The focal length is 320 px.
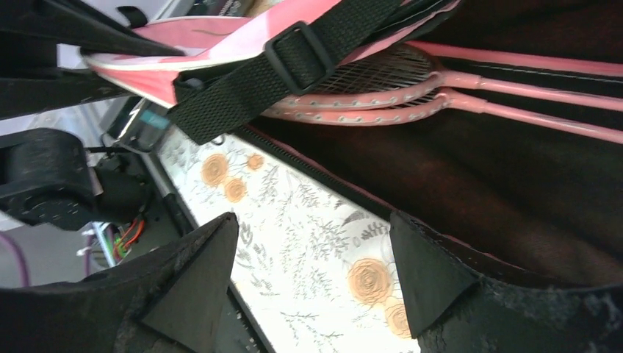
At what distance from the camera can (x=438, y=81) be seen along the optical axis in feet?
0.687

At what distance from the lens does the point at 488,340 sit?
0.216 ft

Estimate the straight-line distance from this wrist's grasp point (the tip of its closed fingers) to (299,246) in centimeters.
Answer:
17.0

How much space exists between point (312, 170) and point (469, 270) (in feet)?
0.321

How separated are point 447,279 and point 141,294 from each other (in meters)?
0.076

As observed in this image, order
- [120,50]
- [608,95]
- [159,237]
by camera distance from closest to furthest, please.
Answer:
[120,50], [608,95], [159,237]

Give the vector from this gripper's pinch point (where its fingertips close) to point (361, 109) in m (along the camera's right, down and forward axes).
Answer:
(0.027, -0.057, 0.026)

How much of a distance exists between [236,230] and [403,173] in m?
0.145

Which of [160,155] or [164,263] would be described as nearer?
[164,263]

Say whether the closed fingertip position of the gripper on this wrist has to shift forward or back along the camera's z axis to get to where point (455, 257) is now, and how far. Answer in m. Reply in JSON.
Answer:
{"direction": "back", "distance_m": 0.060}

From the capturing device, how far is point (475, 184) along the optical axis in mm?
231

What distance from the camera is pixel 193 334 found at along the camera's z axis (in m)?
0.097

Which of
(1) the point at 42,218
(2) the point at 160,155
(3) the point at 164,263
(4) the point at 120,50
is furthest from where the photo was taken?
(2) the point at 160,155

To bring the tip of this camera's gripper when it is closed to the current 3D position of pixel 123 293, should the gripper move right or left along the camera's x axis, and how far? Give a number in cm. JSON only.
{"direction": "left", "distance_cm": 3.8}

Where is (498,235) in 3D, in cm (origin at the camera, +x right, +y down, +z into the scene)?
(12.8, 3.9, 21.9)

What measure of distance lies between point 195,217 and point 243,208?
68 mm

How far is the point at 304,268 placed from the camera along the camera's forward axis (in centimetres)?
30.5

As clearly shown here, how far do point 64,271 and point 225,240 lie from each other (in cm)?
43.9

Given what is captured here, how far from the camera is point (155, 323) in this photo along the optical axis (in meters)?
0.074

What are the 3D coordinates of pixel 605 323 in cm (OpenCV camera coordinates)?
(3.9, 1.9, 4.3)

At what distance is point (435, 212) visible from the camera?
233mm

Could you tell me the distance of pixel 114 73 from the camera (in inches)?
6.45

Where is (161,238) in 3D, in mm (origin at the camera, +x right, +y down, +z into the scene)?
(-181, 70, 376)

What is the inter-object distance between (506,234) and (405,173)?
80 mm

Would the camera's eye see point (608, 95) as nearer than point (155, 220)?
Yes

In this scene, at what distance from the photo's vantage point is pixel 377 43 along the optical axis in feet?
0.433

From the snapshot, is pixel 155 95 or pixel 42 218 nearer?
pixel 155 95
